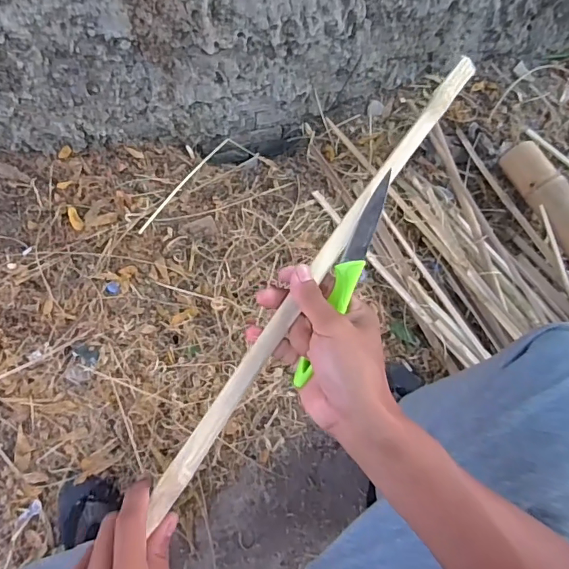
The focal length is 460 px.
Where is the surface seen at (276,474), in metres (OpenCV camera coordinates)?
(-0.017, 0.321, 0.838)

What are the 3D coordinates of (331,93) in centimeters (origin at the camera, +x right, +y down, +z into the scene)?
(10.8, -45.7, 105.9)

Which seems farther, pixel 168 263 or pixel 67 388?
pixel 168 263

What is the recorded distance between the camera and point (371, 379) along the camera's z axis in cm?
34.2

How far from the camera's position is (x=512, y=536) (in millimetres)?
354

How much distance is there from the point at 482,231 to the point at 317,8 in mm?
540

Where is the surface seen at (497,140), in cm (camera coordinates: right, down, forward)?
(47.5, -33.0, 103.1)

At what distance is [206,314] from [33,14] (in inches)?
23.69

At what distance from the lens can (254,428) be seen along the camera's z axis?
85.9 centimetres

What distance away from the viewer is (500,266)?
2.992 feet

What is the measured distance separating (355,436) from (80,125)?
2.875 feet

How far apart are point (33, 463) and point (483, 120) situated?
114.5 centimetres

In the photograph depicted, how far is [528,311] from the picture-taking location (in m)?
0.878

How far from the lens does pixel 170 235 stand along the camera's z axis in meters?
0.958

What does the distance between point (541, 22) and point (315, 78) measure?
54.7cm

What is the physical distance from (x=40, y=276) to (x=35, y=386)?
8.06 inches

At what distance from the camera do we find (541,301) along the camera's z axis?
0.884m

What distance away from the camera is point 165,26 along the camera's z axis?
79.2 cm

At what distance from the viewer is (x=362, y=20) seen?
2.951 feet

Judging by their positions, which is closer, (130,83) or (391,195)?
(130,83)
